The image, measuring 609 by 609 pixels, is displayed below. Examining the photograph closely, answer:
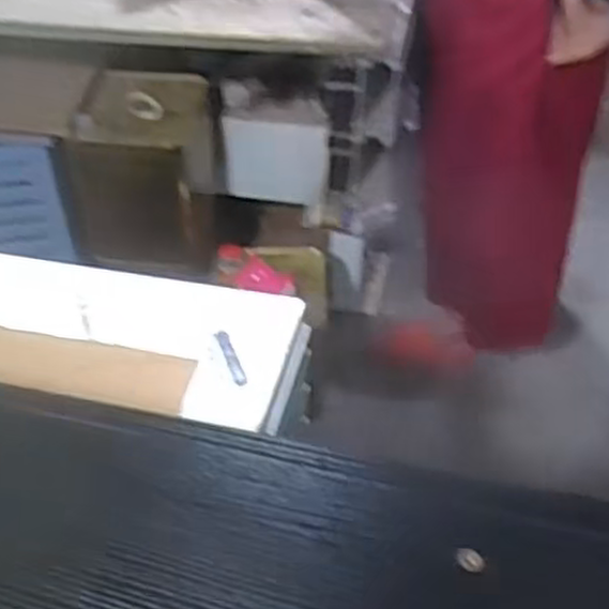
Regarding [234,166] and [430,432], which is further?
[234,166]

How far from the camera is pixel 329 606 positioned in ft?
1.452

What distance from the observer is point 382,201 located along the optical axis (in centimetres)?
151.6

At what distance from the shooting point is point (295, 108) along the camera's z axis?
73.08 inches

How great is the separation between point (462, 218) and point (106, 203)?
714 mm

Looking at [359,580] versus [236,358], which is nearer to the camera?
[359,580]

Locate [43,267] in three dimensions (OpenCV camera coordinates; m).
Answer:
(-0.307, -0.043, 0.943)

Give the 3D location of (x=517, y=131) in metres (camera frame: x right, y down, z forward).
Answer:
(0.360, -0.289, 1.504)

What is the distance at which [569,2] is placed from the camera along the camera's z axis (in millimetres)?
1329

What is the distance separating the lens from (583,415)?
6.172 ft

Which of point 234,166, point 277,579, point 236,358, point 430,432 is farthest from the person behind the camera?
point 234,166

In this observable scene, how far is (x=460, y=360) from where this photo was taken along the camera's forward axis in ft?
5.814

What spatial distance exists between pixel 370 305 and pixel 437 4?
893 mm

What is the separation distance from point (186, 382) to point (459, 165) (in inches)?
39.00

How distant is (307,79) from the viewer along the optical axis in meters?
1.832

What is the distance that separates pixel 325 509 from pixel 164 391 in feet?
1.076

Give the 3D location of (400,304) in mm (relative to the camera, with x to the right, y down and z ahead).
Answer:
(269, 9, 2388)

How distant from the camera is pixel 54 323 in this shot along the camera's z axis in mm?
853

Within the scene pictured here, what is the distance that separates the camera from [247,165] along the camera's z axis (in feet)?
5.957

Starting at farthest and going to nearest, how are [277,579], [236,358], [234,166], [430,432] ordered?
[234,166], [430,432], [236,358], [277,579]

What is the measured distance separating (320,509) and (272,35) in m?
0.919

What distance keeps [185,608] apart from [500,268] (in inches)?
52.05
